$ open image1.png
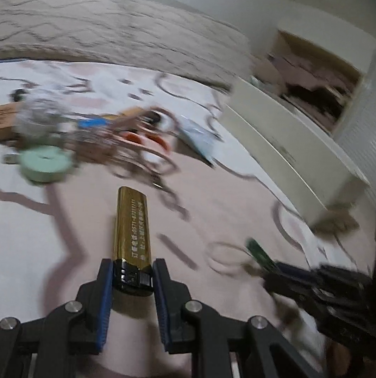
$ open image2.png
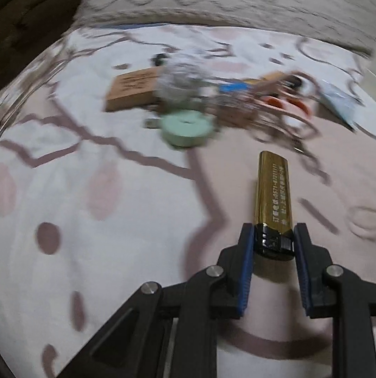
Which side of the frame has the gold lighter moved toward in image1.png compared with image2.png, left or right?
Left
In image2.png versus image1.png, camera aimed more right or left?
Left
